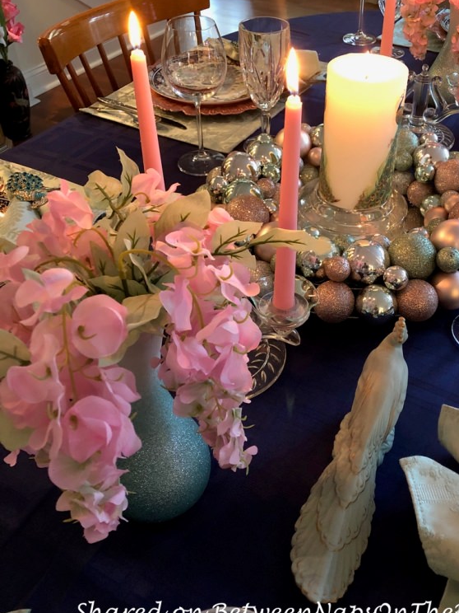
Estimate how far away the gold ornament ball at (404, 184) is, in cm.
85.5
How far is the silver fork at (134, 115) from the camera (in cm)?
108.9
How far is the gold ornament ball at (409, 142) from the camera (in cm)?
86.0
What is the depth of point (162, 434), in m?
0.477
